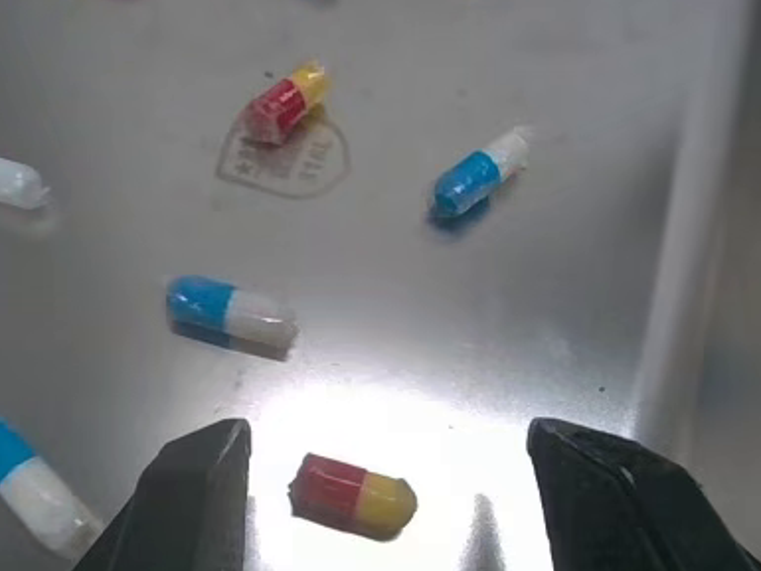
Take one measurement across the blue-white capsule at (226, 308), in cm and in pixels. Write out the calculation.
Real size ≈ 2.1 cm
Opposite edges: (169, 293), (294, 328)
Size in pixels = √((294 - 169)² + (328 - 293)²) = 130 px
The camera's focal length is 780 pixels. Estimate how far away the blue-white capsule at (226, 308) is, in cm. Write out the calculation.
Distance = focal length · real size / size in pixels = 780 · 2.1 / 130 = 12.6 cm
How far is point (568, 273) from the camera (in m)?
0.134
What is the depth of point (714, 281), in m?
0.130
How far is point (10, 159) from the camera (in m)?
0.141
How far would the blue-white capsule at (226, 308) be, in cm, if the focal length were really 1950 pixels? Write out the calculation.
Distance = focal length · real size / size in pixels = 1950 · 2.1 / 130 = 31.5 cm
